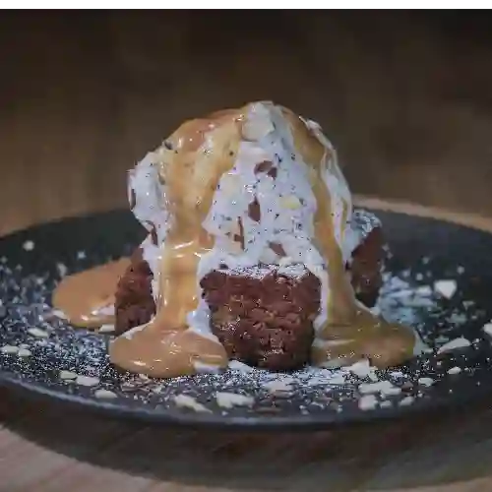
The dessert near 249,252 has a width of 9.7cm.
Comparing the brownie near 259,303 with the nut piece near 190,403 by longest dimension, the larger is the brownie.
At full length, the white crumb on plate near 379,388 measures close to 1.3cm.
